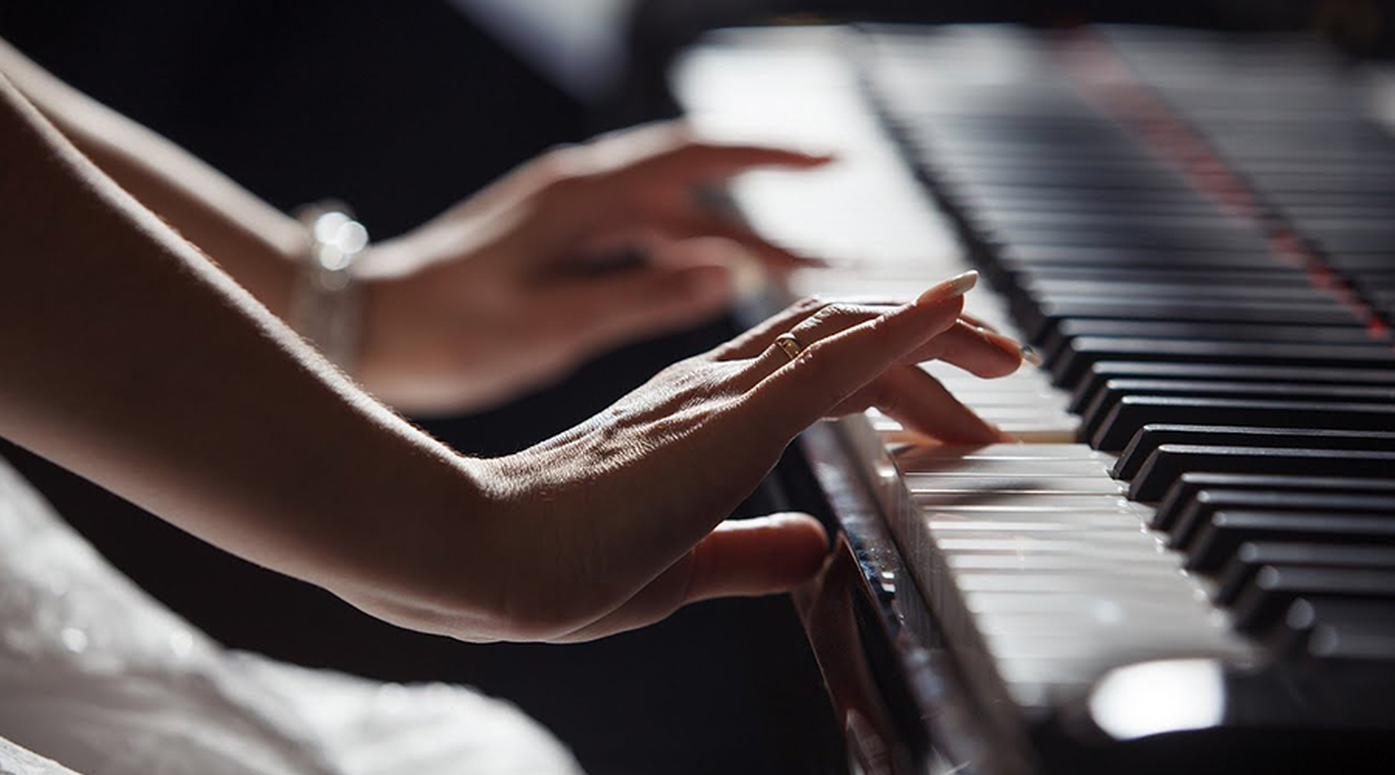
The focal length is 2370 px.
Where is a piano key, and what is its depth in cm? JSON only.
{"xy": [1206, 332], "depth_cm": 62.0}
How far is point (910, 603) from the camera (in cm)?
51.5
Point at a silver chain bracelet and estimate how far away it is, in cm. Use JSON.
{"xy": [330, 285], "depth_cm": 83.8}
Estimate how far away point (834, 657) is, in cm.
53.0
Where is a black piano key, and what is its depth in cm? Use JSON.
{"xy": [1175, 313], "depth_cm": 63.3}
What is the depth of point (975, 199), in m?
0.725
